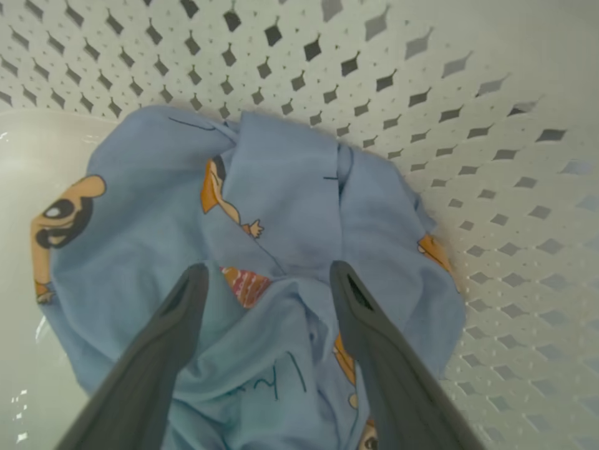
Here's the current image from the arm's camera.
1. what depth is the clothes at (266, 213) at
10.9 cm
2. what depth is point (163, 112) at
10.7 cm
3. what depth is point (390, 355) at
7.0 cm
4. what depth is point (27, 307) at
13.9 cm
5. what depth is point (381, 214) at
11.8 cm
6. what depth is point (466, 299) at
13.0 cm
